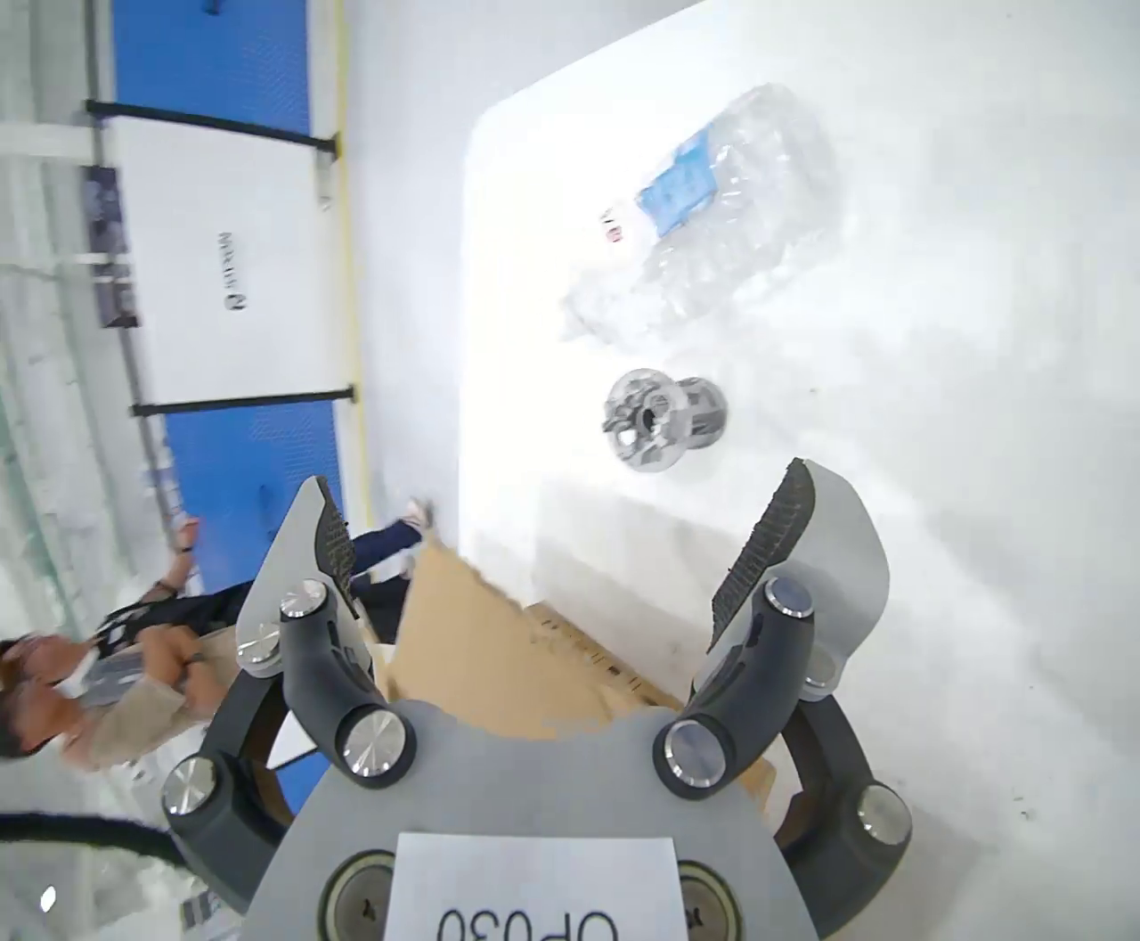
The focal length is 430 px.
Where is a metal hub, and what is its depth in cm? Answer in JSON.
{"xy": [663, 417], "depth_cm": 21.9}
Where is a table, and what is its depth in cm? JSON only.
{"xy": [981, 357], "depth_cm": 15.5}
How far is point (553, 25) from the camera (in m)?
1.075
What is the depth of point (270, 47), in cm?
211.9
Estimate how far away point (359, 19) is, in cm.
195.7
